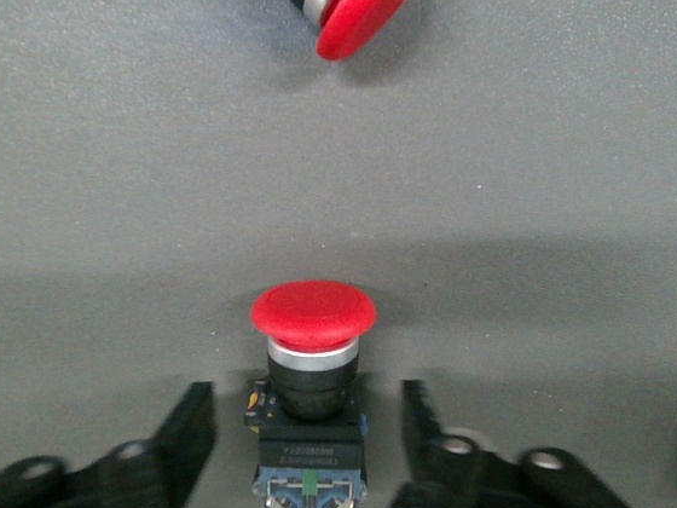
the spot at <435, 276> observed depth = 16.9 centimeters
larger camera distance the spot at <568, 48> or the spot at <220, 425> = the spot at <220, 425>
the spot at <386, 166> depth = 16.0 centimeters
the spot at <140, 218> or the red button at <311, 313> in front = the red button at <311, 313>
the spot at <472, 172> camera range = 16.1 centimeters
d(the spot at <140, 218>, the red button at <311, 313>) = 7.2 centimeters
